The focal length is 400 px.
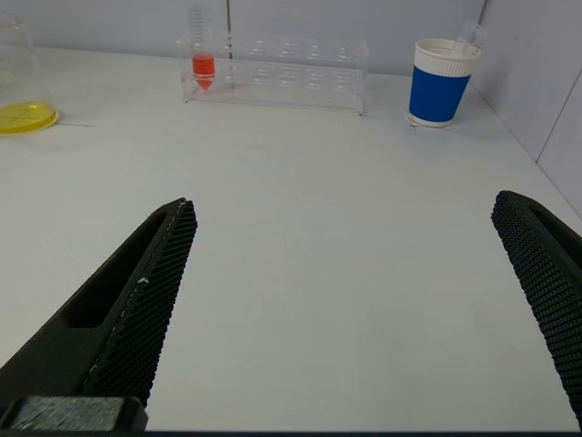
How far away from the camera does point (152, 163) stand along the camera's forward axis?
0.404 metres

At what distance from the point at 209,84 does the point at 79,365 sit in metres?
0.508

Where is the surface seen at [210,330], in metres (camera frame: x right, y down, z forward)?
(-0.050, 0.071, 0.252)

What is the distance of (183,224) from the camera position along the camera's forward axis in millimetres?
121

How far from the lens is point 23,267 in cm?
28.9

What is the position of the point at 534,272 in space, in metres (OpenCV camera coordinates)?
(0.061, 0.014, 0.095)

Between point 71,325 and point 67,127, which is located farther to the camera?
point 67,127

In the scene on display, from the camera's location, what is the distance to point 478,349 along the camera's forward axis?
0.243 m

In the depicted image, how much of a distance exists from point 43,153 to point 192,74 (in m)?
0.201

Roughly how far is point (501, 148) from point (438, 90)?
0.104m

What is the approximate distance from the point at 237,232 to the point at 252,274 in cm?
4.9

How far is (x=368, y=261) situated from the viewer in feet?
0.995

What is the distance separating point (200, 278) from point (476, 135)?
1.289ft

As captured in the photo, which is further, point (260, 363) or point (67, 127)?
point (67, 127)

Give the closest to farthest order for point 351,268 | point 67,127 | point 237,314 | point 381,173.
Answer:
point 237,314 < point 351,268 < point 381,173 < point 67,127

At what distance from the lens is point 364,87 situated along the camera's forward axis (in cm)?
59.6

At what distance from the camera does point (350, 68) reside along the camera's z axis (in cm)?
65.9

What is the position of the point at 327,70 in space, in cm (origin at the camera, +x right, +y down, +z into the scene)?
(5.9, -23.5, 63.0)

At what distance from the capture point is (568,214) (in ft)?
1.195

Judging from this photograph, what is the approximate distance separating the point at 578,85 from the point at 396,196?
215 millimetres

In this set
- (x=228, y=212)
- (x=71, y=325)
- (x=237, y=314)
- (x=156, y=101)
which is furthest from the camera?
(x=156, y=101)

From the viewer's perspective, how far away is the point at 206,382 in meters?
0.224

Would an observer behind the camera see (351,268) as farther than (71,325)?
Yes
